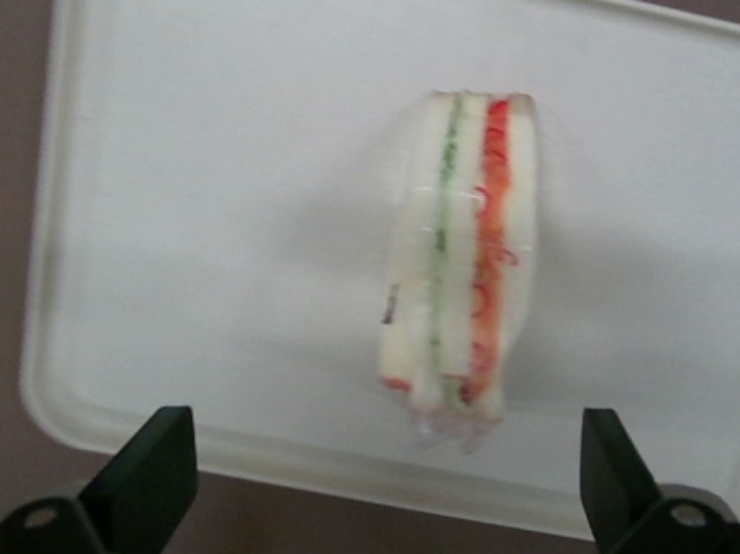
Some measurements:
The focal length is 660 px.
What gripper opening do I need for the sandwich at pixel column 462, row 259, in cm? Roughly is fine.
6 cm

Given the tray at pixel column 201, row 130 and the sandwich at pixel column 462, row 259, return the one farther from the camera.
the tray

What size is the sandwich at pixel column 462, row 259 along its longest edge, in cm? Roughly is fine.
15 cm

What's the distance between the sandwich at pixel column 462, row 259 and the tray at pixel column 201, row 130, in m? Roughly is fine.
0.14 m

